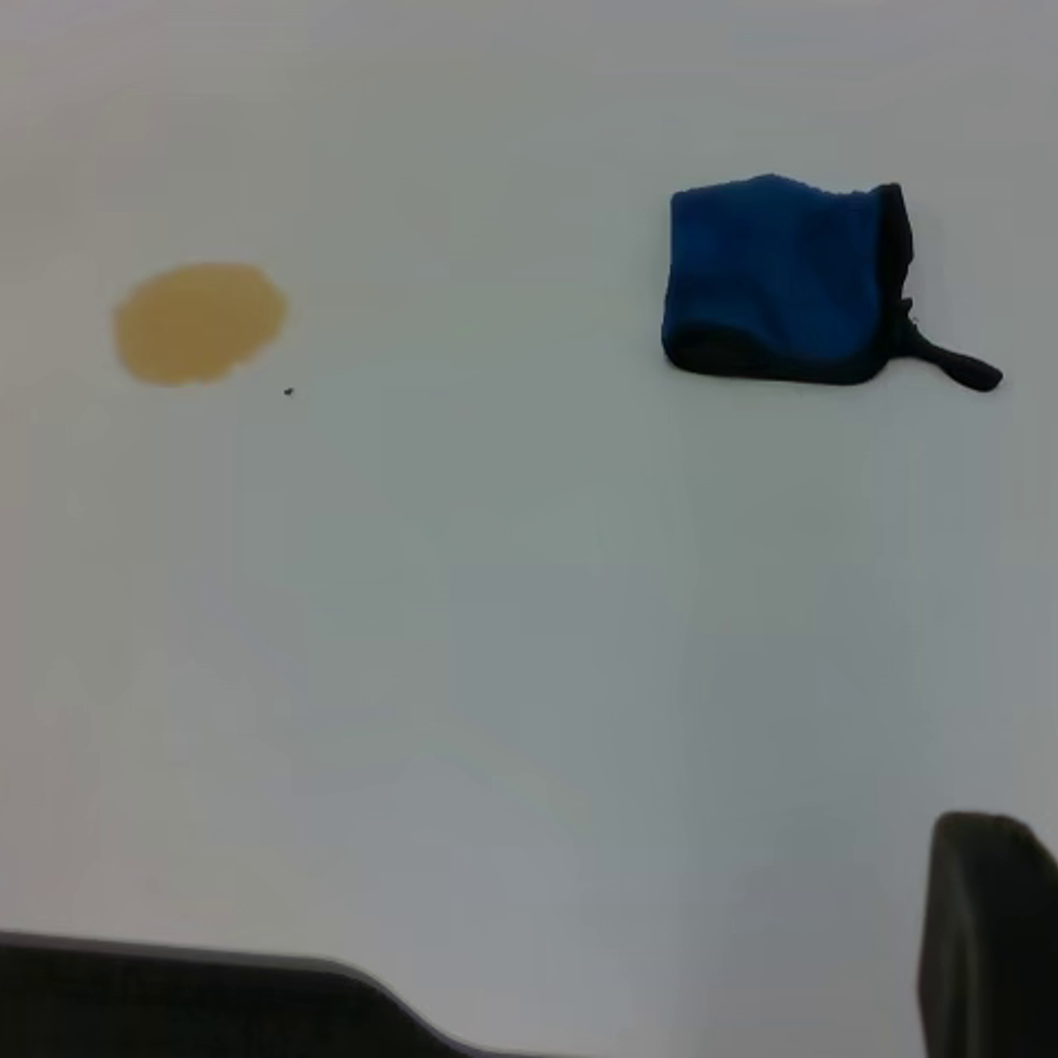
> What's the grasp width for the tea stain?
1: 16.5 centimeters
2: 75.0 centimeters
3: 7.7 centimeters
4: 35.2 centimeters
3
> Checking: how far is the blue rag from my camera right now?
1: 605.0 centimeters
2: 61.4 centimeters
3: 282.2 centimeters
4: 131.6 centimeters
2
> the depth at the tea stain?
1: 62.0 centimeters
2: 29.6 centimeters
1
